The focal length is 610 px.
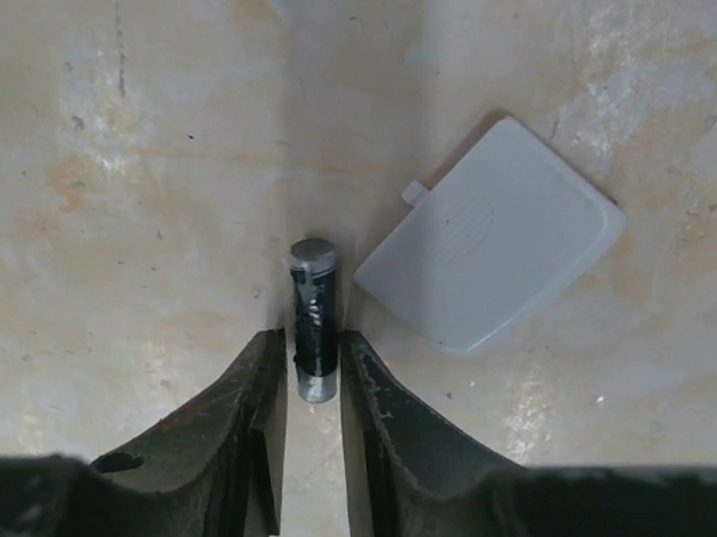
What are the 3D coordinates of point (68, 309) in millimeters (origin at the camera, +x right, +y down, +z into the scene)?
(-77, 11, 157)

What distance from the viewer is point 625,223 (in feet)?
0.411

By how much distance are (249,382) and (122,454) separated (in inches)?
1.27

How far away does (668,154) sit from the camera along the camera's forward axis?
0.118m

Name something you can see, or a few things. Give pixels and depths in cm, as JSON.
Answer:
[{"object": "dark grey battery", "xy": [313, 314], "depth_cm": 13.9}, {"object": "grey battery cover", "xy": [490, 233], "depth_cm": 12.7}]

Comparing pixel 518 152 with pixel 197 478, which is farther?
pixel 518 152

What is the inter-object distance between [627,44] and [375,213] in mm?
57

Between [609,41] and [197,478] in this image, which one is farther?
[609,41]

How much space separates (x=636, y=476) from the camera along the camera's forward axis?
3.5 centimetres

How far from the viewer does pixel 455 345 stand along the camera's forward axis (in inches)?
5.78

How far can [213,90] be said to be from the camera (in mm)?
121

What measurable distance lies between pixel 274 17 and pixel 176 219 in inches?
2.03

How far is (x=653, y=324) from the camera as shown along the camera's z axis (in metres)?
0.139

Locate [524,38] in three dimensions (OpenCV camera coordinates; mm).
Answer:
(30, -41, 110)

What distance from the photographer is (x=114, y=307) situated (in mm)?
155

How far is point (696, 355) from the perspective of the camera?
142 millimetres

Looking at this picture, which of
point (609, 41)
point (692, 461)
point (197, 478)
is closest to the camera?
point (197, 478)
